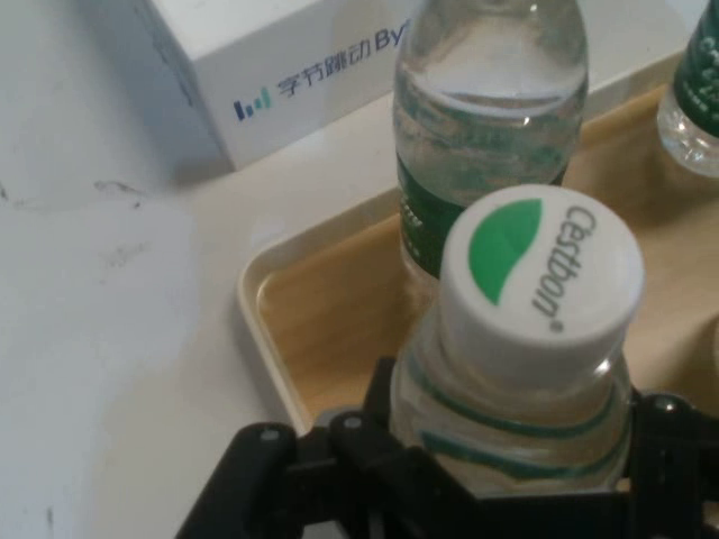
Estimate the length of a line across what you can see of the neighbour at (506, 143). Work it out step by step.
Real size: about 5.4 cm
Edges: (396, 143), (574, 143)
Size in pixels = 574 - 396 = 178 px
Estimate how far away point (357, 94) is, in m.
0.349
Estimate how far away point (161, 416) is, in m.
0.290
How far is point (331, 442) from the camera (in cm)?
13.0
